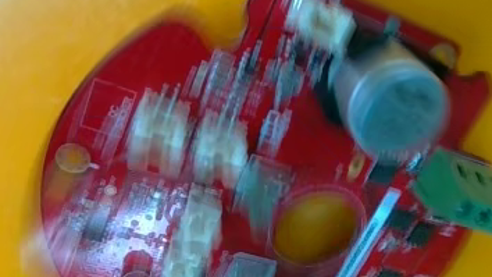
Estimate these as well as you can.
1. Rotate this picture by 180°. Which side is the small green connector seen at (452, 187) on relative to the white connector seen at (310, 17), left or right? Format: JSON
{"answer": "left"}
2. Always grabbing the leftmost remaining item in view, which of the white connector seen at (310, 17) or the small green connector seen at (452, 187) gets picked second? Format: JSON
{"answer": "the small green connector"}
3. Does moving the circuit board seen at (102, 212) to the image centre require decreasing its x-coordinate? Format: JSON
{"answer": "no"}
